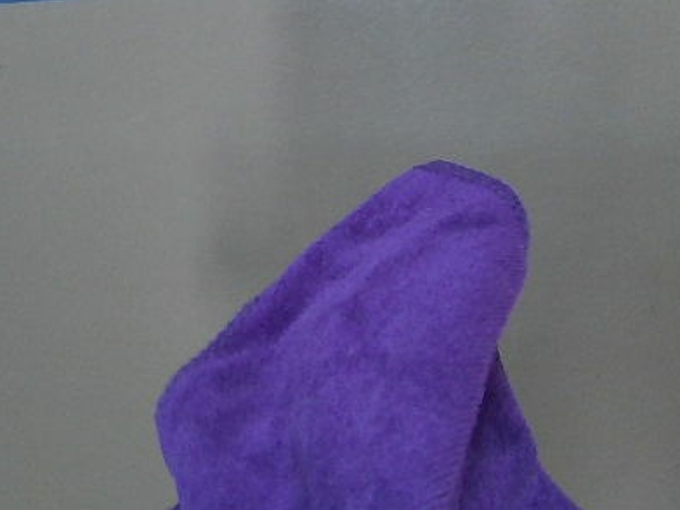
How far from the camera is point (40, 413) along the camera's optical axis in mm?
360

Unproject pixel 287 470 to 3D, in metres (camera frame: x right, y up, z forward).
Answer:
(-0.013, -0.052, 0.194)

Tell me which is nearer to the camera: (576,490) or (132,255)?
(576,490)

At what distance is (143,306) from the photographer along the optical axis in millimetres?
360

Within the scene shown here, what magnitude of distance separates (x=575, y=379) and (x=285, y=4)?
0.680 feet

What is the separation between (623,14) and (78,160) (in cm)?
25.2

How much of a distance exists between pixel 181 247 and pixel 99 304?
0.152 feet

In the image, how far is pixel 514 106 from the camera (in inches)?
13.78

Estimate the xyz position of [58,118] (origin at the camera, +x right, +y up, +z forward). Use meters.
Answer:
(-0.135, 0.065, 0.373)

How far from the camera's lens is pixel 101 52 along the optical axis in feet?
1.23

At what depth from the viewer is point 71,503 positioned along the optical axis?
0.35 meters

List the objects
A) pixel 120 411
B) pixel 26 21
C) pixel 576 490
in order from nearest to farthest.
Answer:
pixel 576 490 < pixel 120 411 < pixel 26 21

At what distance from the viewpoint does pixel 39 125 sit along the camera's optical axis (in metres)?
0.37

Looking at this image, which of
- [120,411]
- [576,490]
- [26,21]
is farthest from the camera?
[26,21]

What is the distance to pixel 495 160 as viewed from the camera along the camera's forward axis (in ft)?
1.15

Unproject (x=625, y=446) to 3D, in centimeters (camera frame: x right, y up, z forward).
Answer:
(11.3, -7.6, 33.2)

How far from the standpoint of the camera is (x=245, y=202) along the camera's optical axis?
35.9 cm

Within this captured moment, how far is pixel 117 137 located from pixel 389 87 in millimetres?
129

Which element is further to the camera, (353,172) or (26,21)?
(26,21)

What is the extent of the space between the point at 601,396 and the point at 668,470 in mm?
37

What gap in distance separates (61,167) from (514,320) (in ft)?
0.71

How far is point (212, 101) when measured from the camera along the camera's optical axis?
1.200 feet

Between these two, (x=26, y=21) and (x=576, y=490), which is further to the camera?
(x=26, y=21)
